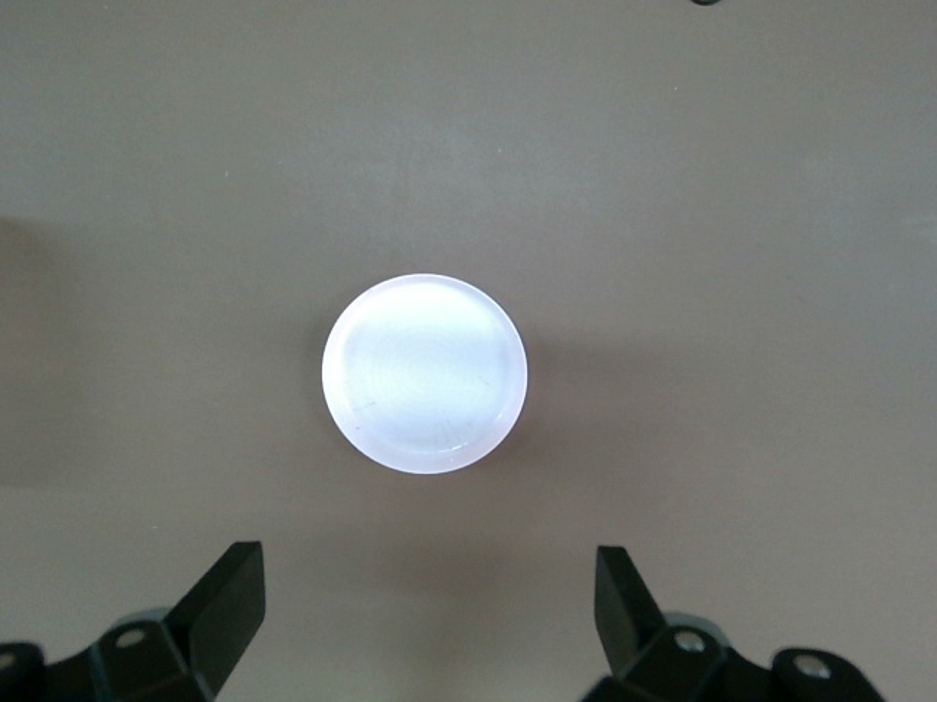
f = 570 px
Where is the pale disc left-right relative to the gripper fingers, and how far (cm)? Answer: 2.8cm left to line up with the pale disc.
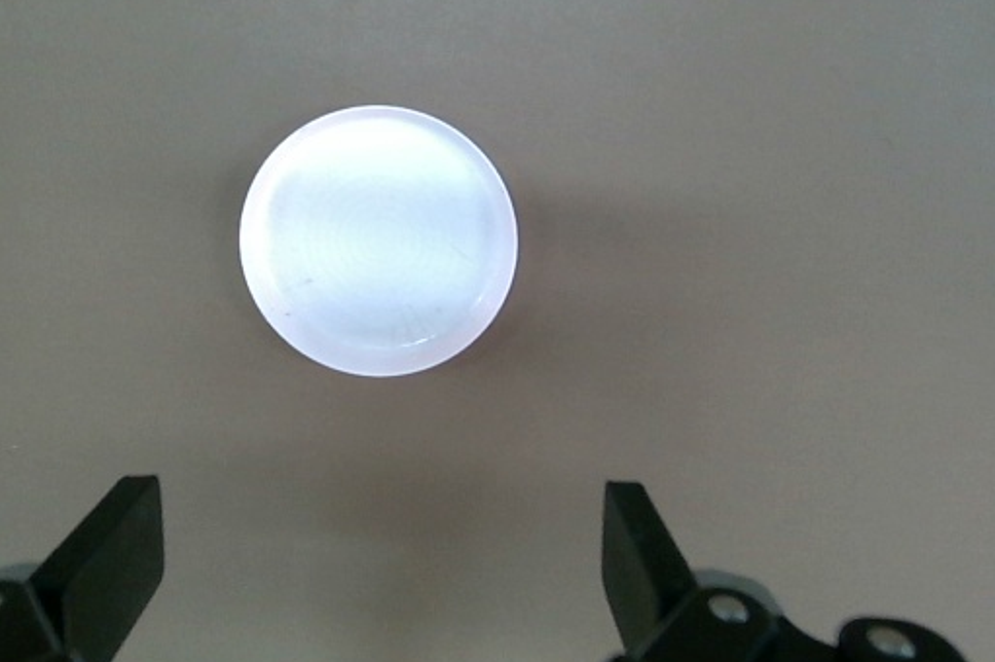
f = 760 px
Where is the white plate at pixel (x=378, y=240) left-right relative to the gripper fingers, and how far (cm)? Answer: 2.7cm left to line up with the white plate at pixel (x=378, y=240).
